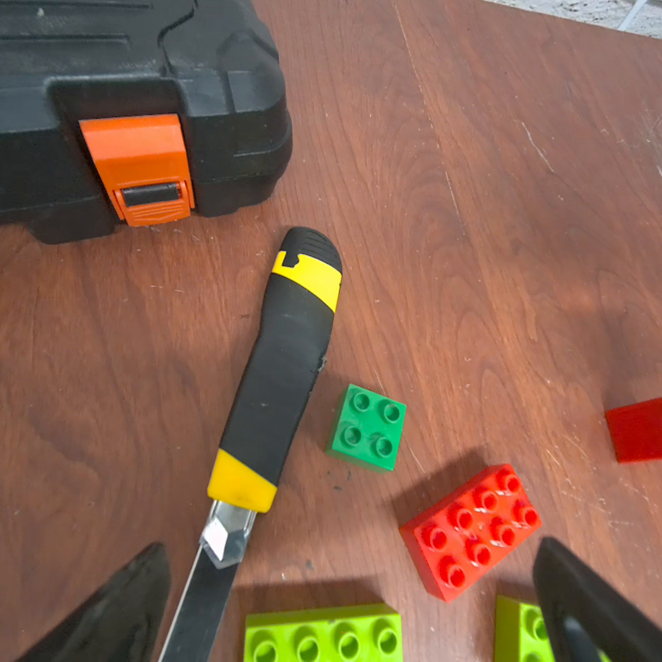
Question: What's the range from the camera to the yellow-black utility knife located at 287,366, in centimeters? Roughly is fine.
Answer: Somewhere near 18 cm.

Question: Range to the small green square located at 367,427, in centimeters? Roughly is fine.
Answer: Estimated at 18 cm.

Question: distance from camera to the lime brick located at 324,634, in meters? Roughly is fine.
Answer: Roughly 0.15 m.

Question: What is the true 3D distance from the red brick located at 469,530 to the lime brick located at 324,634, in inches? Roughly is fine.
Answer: Around 3 in.

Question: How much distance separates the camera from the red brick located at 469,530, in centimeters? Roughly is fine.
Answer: I'd estimate 17 cm.

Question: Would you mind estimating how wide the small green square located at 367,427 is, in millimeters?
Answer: I'd say 32 mm.

